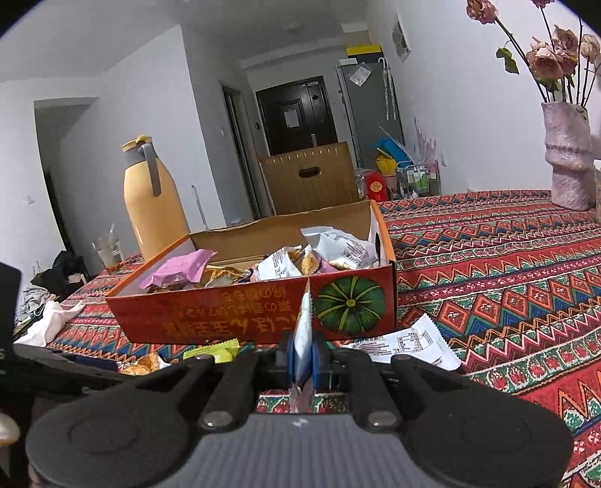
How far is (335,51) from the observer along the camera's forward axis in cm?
347.3

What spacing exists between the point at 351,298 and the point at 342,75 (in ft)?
9.889

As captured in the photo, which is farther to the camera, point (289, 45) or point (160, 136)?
point (289, 45)

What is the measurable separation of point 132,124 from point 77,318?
9.852 feet

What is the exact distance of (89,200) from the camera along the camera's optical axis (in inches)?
111.82

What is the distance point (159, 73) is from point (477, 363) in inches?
131.01

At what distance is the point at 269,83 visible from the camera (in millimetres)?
3898

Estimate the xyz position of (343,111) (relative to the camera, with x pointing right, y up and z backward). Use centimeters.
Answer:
(68.6, 262.0, -402.3)

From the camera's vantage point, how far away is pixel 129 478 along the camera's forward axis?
0.031 meters

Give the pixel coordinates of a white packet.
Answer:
(303,330)

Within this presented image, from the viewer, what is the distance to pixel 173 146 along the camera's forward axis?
8.167ft

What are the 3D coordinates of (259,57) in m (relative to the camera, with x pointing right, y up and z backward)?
(-0.676, 3.434, -3.509)

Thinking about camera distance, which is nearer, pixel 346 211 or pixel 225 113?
pixel 346 211

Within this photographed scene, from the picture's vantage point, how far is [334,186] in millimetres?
1139

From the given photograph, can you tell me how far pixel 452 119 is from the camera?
1.243 meters

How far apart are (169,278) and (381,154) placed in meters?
2.698

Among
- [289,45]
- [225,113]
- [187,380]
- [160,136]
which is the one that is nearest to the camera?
[187,380]

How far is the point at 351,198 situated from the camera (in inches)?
45.46
